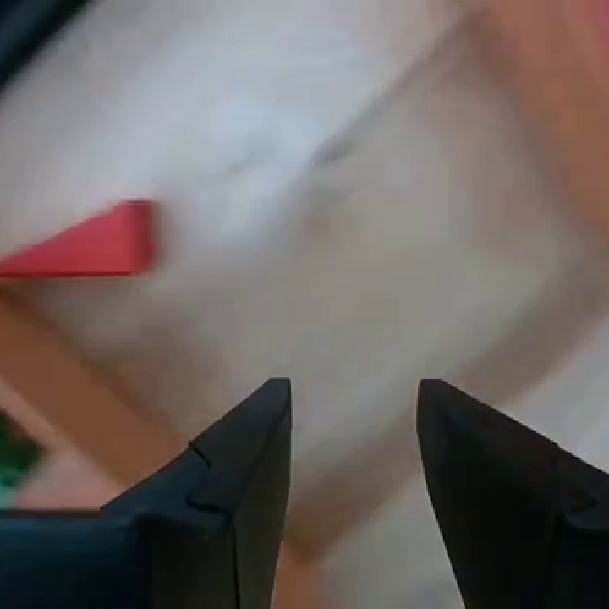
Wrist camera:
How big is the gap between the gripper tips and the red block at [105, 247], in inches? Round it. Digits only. 5
